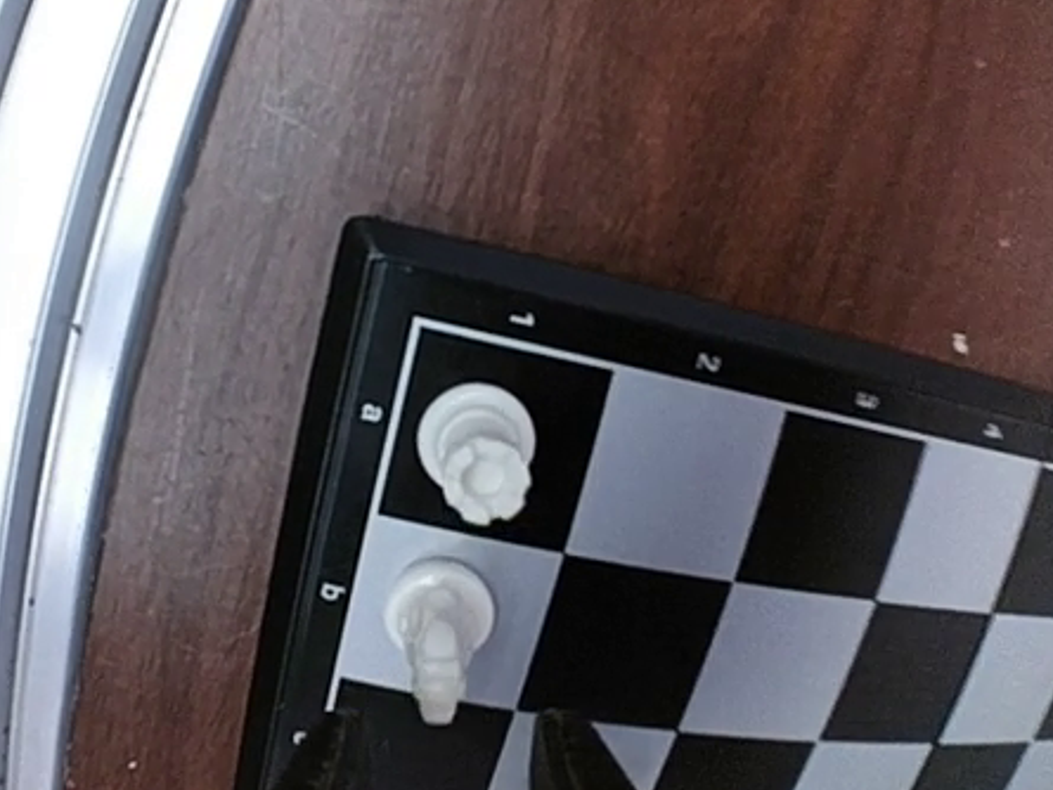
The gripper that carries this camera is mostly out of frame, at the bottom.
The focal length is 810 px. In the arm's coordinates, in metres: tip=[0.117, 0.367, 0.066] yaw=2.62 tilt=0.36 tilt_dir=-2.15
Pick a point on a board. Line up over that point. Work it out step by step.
Board: pixel (848, 590)
Spot straight below the gripper: (447, 654)
Gap right in the image ≈ 0.074 m
Gap up in the image ≈ 0.001 m
Image right, in the arm's axes = (cos(yaw), sin(yaw)) = (cos(2.62), sin(2.62)) = (-0.867, 0.498)
Image up, in the arm's axes = (-sin(yaw), cos(yaw)) = (-0.498, -0.867)
Move = gap right × image right + gap up × image up = 0.074 × (-0.867, 0.498) + 0.001 × (-0.498, -0.867) = (-0.065, 0.036) m
Goal = tip + move = (0.117, 0.367) + (-0.065, 0.036) = (0.052, 0.403) m
Length of the move = √((-0.065)² + 0.036²) = 0.074 m
Lined up already (within 0.02 m)? 0.074 ≥ 0.02, so no
